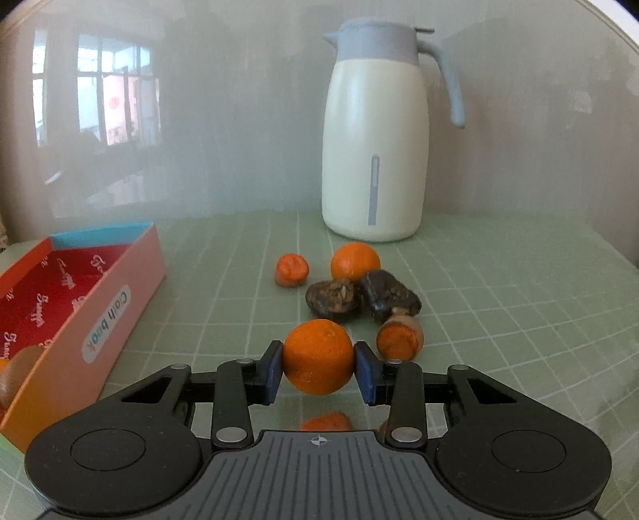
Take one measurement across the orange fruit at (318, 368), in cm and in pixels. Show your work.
Actual size ~ 3.4 cm
Opposite edges: (318, 319), (318, 395)
Size in pixels = 395 - 319 = 76 px
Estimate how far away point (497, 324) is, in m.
0.214
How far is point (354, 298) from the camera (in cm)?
21.5
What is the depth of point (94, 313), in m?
0.156
